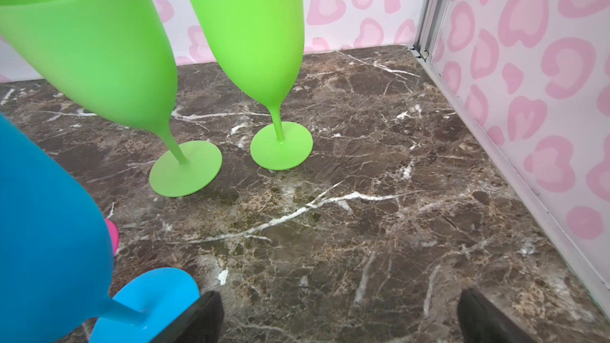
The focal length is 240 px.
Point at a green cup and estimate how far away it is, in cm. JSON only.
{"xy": [75, 14], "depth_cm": 13.1}
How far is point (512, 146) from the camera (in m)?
0.345
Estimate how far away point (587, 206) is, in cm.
26.3
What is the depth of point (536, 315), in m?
0.189
